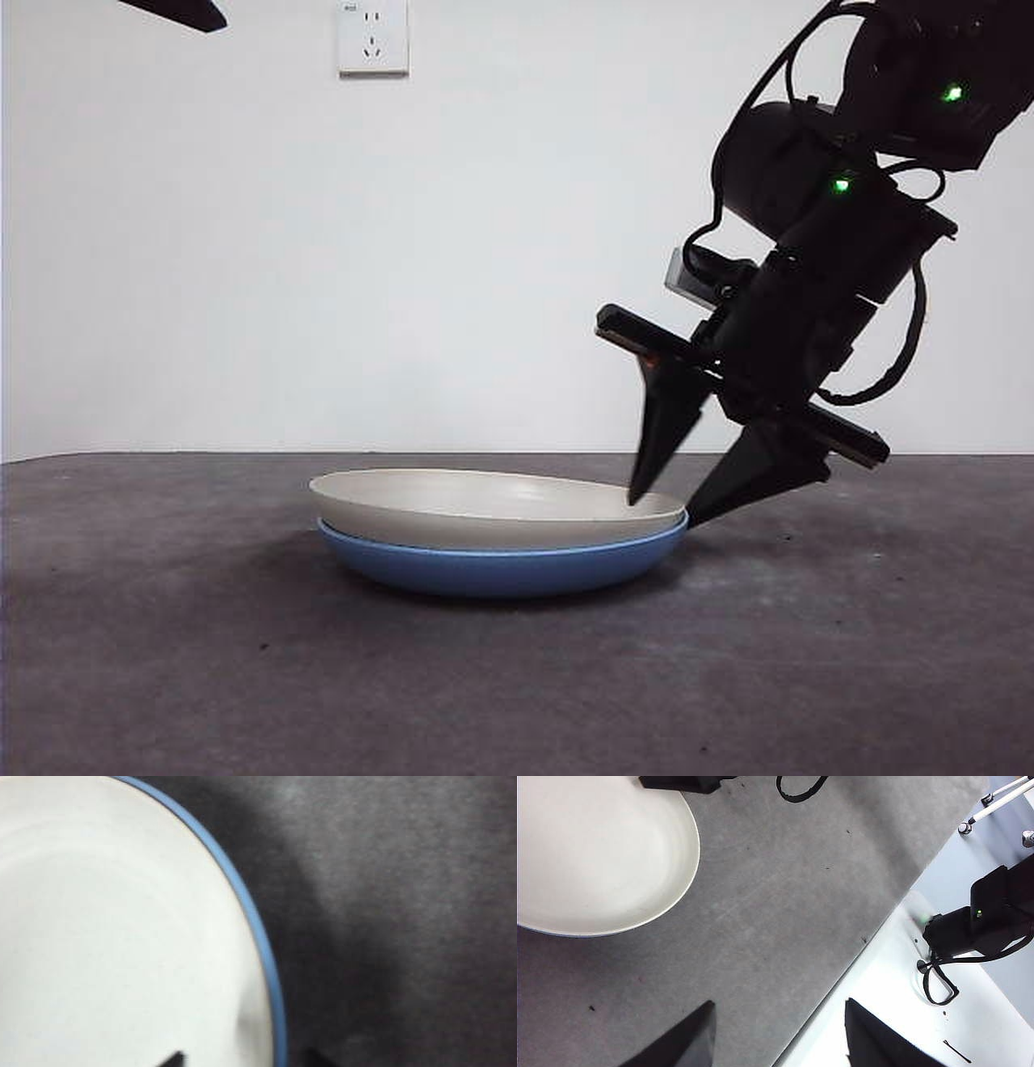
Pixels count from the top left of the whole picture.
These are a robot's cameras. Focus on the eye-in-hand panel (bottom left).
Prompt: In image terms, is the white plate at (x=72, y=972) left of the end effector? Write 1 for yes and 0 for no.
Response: 1

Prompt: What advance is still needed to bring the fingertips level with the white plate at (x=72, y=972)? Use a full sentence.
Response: The approach-axis offset between the TCP and the white plate at (x=72, y=972) is 5.9 centimetres.

